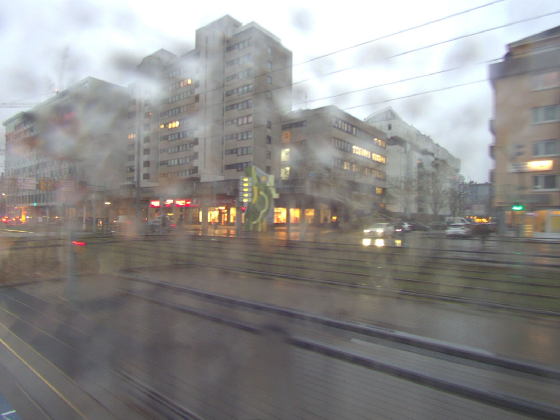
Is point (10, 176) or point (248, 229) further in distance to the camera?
point (10, 176)

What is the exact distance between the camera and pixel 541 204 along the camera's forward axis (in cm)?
3030

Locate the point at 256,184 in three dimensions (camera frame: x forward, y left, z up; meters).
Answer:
(44.54, 3.01, 3.11)

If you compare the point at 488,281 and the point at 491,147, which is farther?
the point at 491,147

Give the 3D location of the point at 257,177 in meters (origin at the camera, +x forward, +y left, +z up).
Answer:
(39.15, 2.61, 3.58)

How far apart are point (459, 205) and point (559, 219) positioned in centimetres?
743

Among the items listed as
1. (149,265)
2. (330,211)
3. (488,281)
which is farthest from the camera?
(330,211)

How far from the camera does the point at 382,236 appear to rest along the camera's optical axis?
33.9 meters

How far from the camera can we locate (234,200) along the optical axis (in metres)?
48.7

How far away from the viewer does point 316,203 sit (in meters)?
58.2

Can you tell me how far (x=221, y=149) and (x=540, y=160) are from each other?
49.8m

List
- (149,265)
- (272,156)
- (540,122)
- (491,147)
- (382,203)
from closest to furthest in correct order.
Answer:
(149,265)
(540,122)
(491,147)
(272,156)
(382,203)

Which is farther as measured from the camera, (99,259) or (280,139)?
(280,139)

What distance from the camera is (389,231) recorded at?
35.1m

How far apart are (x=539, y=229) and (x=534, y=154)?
23.7 ft

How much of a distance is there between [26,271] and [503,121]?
36055 millimetres

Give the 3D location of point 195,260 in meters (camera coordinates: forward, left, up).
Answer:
(12.23, 3.01, -1.76)

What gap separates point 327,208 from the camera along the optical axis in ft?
197

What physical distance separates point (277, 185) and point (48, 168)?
3548 cm

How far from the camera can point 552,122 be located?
29.9 meters

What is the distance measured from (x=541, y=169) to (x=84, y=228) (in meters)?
42.2

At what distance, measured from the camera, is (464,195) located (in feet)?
113

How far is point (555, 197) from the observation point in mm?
29633
